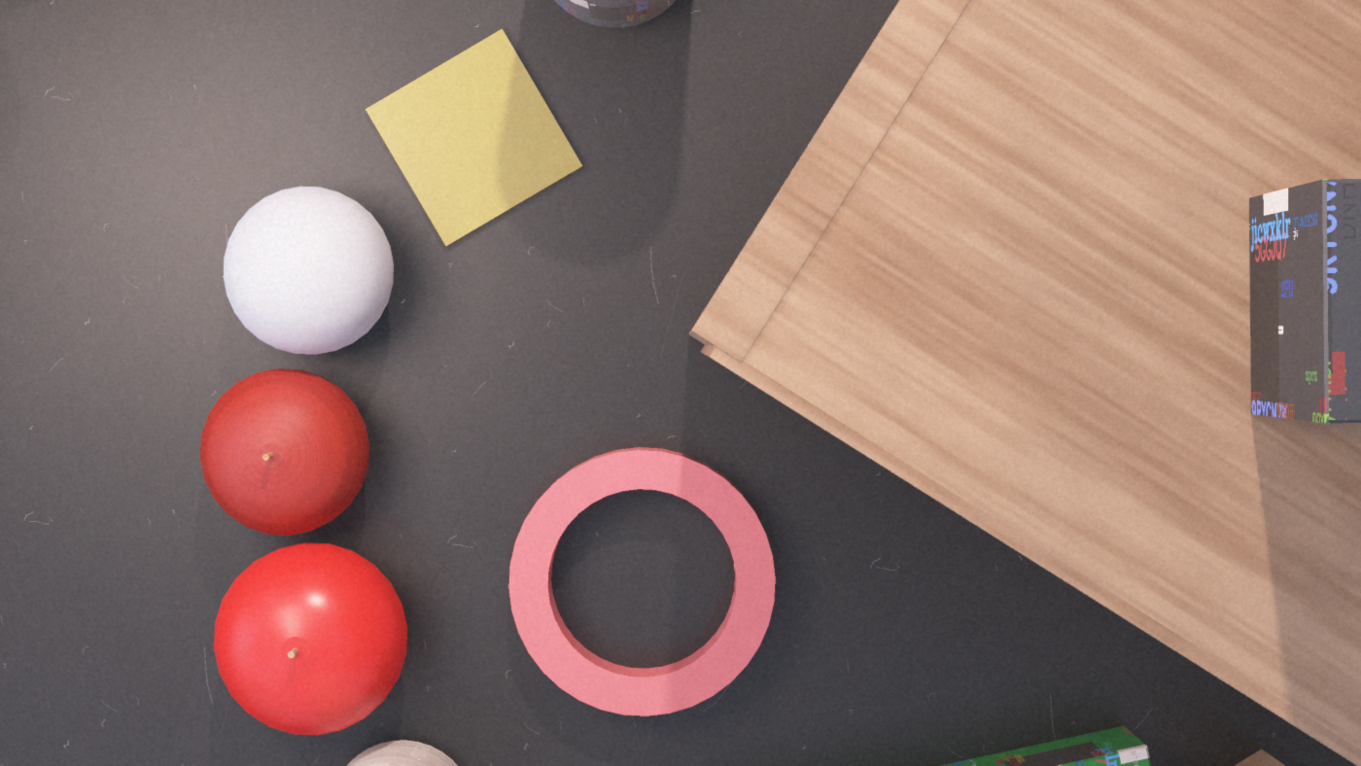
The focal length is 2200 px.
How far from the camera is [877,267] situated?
0.596m

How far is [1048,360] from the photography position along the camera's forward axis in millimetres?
597

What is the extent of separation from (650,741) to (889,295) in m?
0.364

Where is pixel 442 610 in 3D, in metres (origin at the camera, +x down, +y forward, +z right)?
(0.094, 0.908, -0.098)

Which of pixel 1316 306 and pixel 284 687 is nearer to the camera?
pixel 1316 306

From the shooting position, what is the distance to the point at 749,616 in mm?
884

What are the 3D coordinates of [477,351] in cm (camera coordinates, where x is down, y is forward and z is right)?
(-1.3, 90.6, -8.4)

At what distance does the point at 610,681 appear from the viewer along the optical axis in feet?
2.902

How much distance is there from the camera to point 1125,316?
0.596 metres

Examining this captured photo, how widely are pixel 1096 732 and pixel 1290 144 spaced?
37.5 centimetres

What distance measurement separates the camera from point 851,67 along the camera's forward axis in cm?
90.4

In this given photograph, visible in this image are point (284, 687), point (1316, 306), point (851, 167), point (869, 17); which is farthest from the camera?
point (869, 17)

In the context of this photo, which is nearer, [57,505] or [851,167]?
[851,167]

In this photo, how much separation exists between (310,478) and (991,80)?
36.1 centimetres

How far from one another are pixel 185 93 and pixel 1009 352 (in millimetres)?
439

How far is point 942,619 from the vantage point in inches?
35.75

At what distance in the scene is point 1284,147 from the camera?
59.5cm

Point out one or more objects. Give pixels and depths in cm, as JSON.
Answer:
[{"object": "tile", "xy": [473, 137], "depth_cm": 90.1}]
